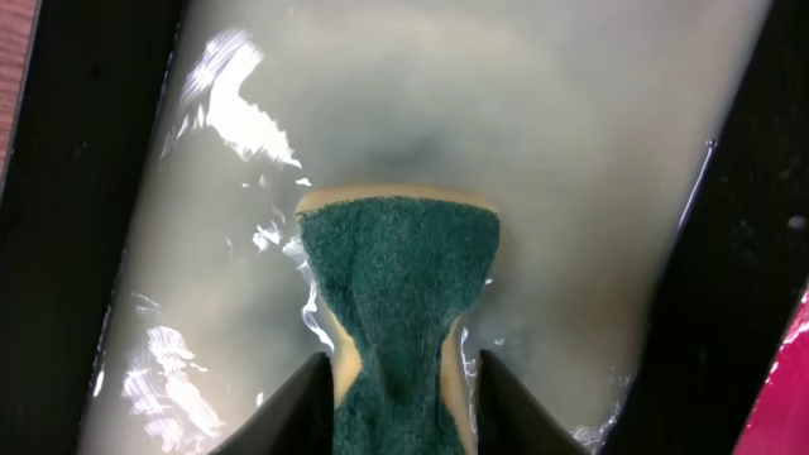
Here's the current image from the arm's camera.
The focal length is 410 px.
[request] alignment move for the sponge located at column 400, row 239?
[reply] Left: 0.1 cm / up: 2.4 cm.
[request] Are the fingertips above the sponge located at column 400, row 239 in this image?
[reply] No.
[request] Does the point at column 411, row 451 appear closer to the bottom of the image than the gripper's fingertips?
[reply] Yes.
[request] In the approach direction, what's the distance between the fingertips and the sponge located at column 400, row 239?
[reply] 2.1 cm.
